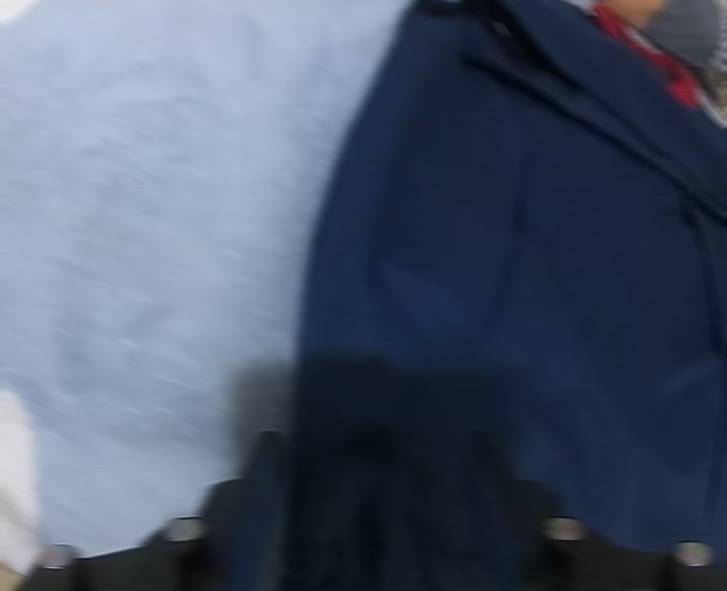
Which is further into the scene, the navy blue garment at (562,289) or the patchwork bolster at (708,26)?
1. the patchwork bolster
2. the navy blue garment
1
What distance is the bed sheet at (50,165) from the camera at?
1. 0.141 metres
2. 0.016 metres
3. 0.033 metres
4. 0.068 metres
1
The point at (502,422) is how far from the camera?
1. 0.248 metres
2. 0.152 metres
2
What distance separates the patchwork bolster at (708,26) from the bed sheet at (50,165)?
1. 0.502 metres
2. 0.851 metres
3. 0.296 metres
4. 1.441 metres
2
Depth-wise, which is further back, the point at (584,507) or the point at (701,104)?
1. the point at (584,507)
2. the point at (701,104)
2
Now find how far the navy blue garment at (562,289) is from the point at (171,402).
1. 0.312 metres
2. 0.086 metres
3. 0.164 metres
3
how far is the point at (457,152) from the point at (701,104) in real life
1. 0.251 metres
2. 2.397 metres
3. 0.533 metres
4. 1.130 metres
3
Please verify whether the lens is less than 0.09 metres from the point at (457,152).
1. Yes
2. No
2
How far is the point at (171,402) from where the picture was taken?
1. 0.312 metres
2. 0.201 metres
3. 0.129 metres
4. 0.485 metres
3
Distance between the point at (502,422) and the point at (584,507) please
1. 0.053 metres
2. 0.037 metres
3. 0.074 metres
1
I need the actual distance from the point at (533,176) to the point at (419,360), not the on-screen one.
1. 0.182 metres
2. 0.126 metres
2
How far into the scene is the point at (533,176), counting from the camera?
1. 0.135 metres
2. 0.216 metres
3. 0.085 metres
2
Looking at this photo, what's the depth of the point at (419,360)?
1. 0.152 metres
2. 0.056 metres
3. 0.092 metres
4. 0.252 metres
1
